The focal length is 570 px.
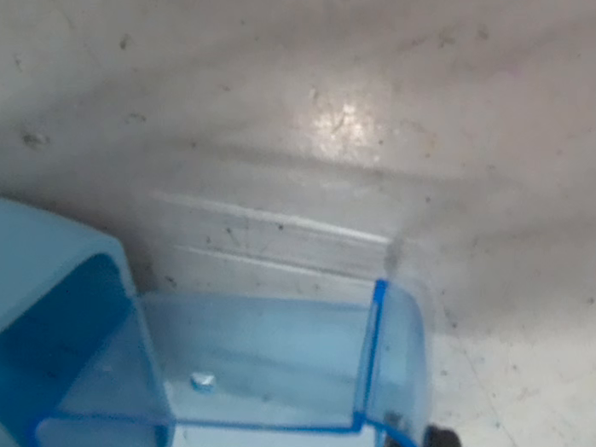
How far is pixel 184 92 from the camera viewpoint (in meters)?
0.100

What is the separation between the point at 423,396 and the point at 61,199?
7.8 cm

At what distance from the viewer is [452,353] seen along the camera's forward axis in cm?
11.4

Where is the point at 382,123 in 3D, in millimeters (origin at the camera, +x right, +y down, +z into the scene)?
(14, -15, 90)

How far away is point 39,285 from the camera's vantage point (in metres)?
0.104

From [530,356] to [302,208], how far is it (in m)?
0.051

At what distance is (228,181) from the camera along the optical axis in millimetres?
107

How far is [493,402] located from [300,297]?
4.4 centimetres

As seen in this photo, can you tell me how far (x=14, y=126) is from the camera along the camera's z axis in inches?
4.58

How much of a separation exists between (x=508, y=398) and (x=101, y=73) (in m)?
0.095

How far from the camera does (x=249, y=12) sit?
0.087m

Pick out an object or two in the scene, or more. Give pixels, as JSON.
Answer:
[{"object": "clear blue tray", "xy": [264, 363]}]

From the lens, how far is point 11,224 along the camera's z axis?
114 mm

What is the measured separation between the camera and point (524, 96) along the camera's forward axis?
0.259 feet

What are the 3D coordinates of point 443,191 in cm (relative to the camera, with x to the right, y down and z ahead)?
(2.5, -0.5, 9.3)

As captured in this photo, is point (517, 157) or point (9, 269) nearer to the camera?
point (517, 157)
